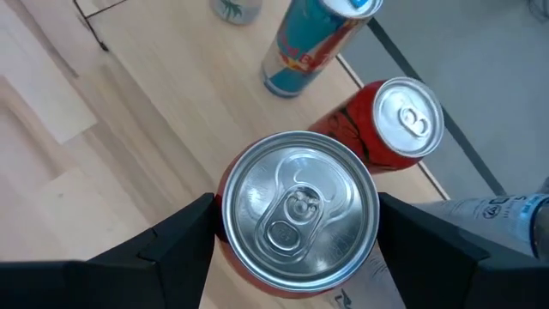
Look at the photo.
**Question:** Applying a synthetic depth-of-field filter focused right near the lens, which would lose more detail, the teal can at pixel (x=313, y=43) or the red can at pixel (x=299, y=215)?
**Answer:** The teal can.

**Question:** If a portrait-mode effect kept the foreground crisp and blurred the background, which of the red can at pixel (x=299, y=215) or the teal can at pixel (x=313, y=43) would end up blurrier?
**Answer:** The teal can.

